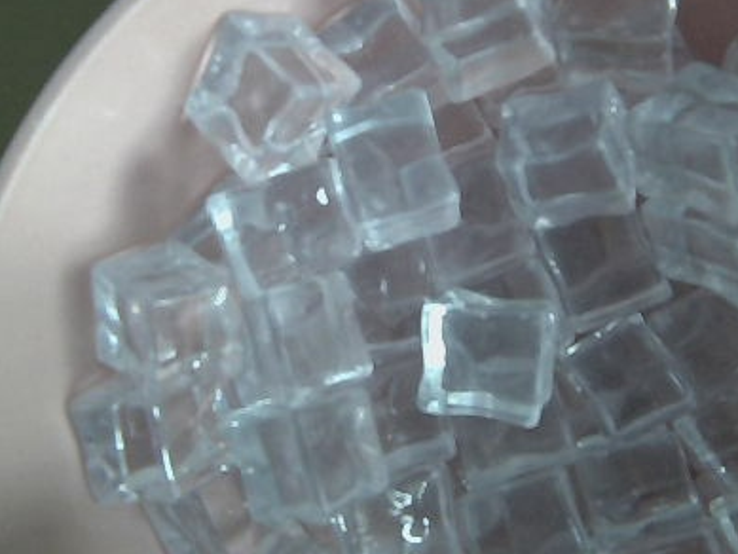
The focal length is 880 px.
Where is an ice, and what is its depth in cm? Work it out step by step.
Position in the image: (264, 93)
Edge pixels: (213, 40), (319, 146)
Apparent span = sqrt((319 - 213)**2 + (146 - 40)**2) = 150 px
Actual span ~ 2.7 cm
Distance = focal length * actual span / apparent span = 880 * 2.7 / 150 = 15.8 cm
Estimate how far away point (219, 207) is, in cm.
16.6
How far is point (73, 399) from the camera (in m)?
0.164
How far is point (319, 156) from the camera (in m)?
0.167
